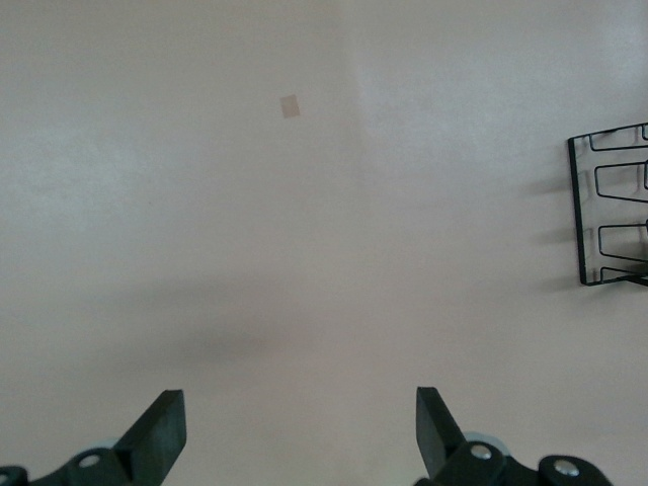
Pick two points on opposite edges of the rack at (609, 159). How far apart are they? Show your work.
Actual size ~ 23.1 cm
Opposite edges: (608, 130), (608, 282)
Size in pixels = 282 - 130 = 152 px
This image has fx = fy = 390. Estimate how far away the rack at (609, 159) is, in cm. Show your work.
Depth = focal length * actual size / size in pixels = 390 * 23.1 / 152 = 59.3 cm
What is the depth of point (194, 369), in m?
0.623
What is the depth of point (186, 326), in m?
0.613
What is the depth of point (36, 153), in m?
0.577
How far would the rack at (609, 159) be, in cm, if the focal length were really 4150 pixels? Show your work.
Depth = focal length * actual size / size in pixels = 4150 * 23.1 / 152 = 630.7 cm
